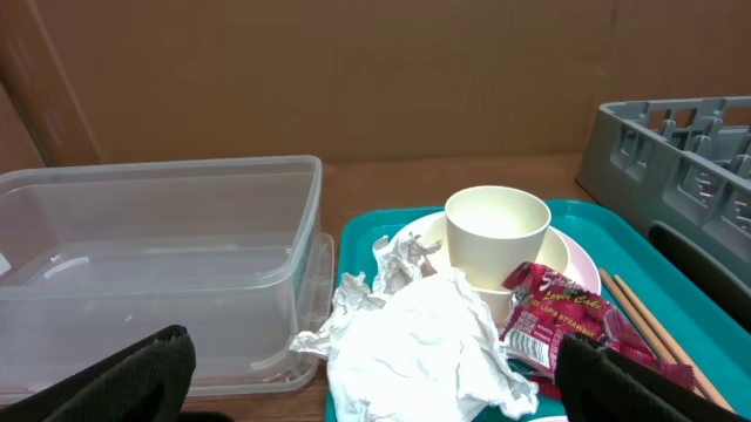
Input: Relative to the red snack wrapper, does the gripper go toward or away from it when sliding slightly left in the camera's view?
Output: Away from.
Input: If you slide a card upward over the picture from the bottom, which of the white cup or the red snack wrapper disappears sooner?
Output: The red snack wrapper.
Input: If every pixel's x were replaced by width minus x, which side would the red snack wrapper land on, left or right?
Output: Left.
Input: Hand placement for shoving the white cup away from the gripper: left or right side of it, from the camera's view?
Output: Left.
